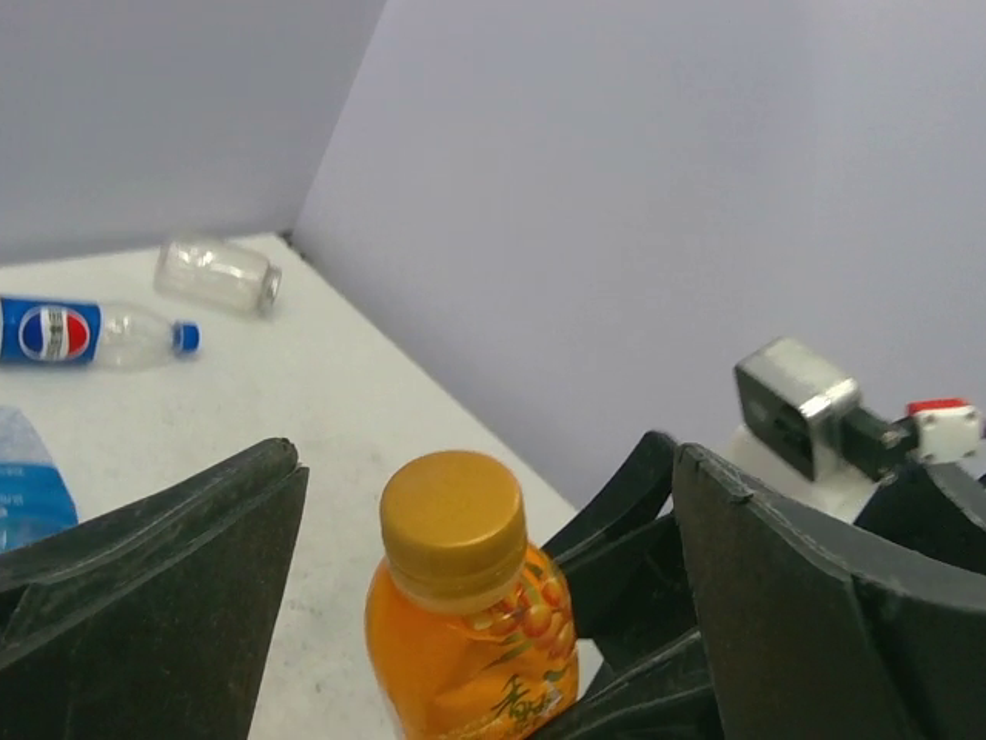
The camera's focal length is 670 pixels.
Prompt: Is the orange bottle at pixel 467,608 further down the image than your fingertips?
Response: Yes.

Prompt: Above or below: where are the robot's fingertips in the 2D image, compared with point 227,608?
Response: The robot's fingertips appear above point 227,608 in the 2D image.

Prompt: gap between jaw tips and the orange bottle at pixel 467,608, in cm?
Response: Around 5.4 centimetres, I'd say.

